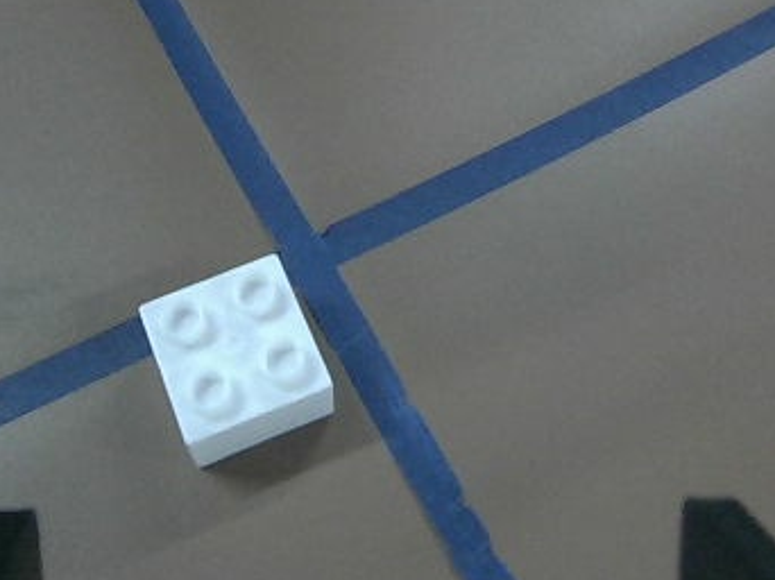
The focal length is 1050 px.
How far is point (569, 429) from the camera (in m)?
0.227
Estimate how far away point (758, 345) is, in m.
0.234
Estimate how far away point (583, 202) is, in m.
0.254
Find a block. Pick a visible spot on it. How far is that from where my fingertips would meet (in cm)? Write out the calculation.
Where the fingertips would meet: pixel (354, 533), depth ≈ 16.0 cm
Block: pixel (243, 372), depth ≈ 21.3 cm
Forward = object depth - fingertip depth = 21.3 - 16.0 = 5.3 cm
Right of the fingertips ≈ -1.9 cm
Down from the fingertips ≈ -1.4 cm
Straight-line distance = √(forward² + right² + down²) = √(5.3² + (-1.9)² + (-1.4)²) = 5.8 cm
